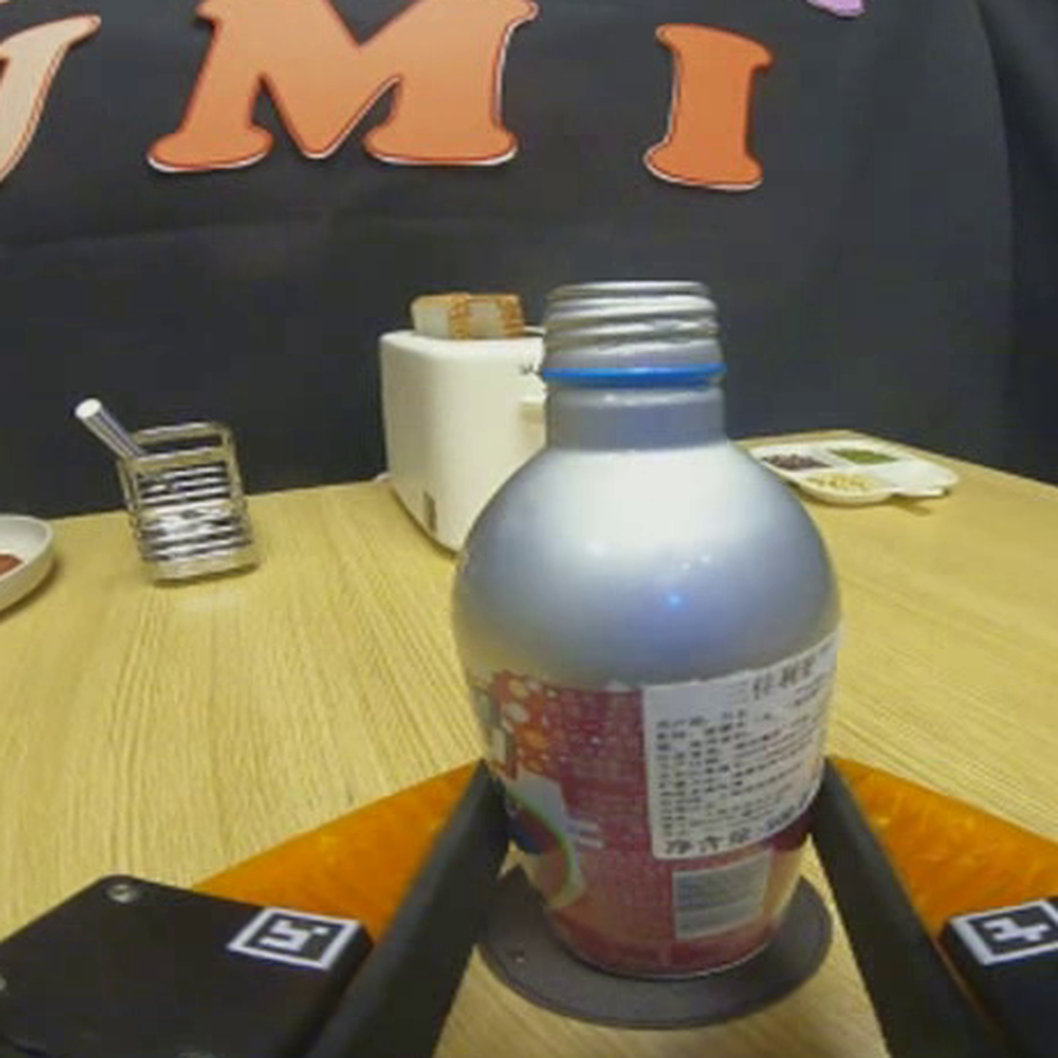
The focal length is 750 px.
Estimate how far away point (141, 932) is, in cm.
6.4
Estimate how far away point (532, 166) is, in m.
0.563
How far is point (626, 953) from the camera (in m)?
0.124
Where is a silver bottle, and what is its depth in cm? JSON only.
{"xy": [642, 583], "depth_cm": 9.7}
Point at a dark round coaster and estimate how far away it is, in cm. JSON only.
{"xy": [631, 1003], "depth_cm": 12.8}
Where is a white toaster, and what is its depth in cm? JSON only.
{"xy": [458, 382], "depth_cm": 38.6}
